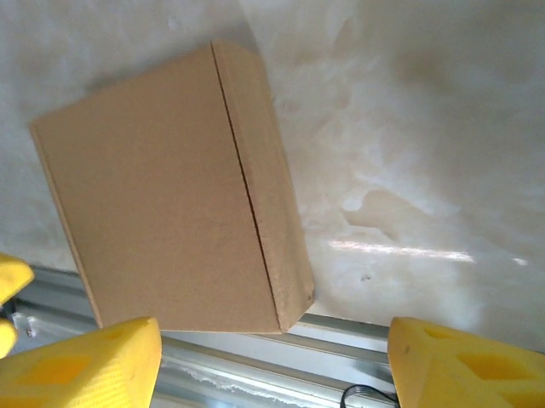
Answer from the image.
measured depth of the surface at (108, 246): 22cm
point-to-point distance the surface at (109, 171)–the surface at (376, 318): 19cm
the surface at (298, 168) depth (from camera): 21cm
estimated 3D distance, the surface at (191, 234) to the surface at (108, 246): 7cm
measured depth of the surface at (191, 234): 19cm
